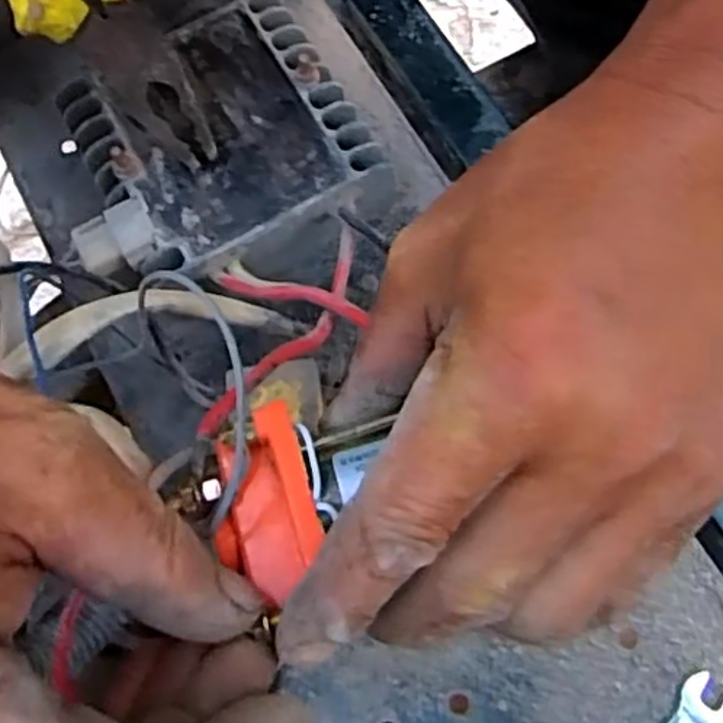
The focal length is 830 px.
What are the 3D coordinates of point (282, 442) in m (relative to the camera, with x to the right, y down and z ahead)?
(-0.020, 0.019, 0.220)

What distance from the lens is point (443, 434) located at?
0.16 metres

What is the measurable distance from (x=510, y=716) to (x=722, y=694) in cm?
7.6

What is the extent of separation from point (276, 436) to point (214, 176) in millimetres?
151

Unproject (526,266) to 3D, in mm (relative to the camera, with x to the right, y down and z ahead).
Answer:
(32, -19, 160)

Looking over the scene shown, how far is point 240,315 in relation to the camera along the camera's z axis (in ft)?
1.01

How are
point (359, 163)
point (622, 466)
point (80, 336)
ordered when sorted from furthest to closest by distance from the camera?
point (359, 163) > point (80, 336) > point (622, 466)

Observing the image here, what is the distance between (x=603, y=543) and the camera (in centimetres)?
17.6

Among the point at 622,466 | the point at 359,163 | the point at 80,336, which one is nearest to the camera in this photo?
the point at 622,466

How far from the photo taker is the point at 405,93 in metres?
0.24

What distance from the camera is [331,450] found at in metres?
0.22

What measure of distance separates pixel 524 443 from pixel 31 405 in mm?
100

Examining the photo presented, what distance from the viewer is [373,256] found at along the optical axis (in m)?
0.36

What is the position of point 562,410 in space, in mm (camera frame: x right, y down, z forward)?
(37, 8, 151)

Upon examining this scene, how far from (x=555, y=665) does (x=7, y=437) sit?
0.23 metres

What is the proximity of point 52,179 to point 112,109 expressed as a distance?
6.0cm

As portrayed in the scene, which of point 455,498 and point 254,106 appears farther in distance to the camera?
point 254,106

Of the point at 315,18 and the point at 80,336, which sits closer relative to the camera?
the point at 80,336

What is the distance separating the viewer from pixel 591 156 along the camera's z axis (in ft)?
0.56

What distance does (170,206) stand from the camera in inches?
12.99

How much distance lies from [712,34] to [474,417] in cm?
9.8

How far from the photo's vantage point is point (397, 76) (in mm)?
244

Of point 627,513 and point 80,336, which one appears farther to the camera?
point 80,336
